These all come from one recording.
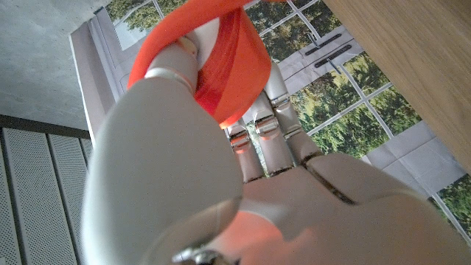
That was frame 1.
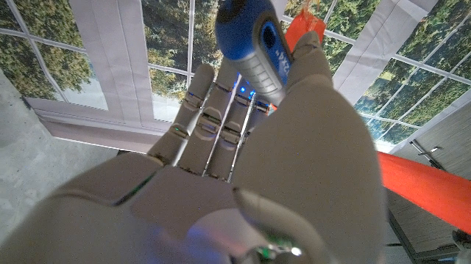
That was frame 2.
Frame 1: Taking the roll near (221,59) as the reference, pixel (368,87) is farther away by 38.1 centimetres.
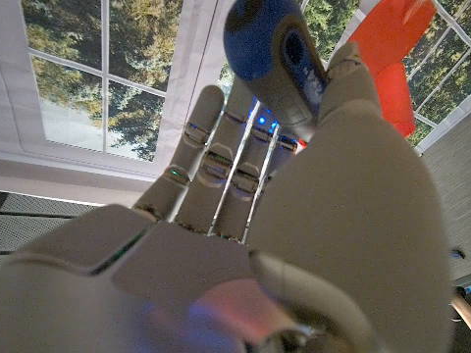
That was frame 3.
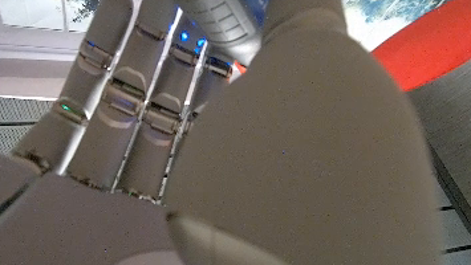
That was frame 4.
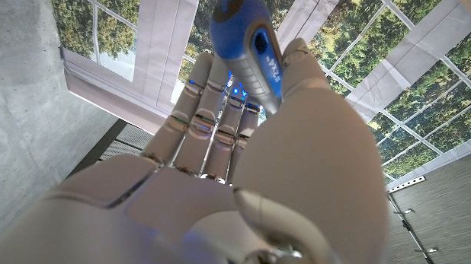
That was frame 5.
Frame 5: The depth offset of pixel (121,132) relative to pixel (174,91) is 78.8 centimetres.
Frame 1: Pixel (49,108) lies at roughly 101.2 centimetres from the camera.
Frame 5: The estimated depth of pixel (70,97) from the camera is 86.9 centimetres.
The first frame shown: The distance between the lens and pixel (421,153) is 43.5 centimetres.
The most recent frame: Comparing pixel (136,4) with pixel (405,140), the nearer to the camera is pixel (136,4).
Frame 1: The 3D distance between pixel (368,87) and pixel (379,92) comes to 3.2 centimetres.
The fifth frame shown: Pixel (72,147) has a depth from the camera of 105.5 centimetres.
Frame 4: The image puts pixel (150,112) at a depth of 11.5 centimetres.
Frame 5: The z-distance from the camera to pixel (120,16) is 53.5 centimetres.
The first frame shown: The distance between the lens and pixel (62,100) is 101.8 centimetres.
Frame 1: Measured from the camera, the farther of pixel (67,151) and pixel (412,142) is pixel (67,151).
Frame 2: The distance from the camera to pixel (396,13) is 42.8 centimetres.
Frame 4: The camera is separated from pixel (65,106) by 10.2 centimetres.
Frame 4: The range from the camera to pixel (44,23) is 51.9 centimetres.
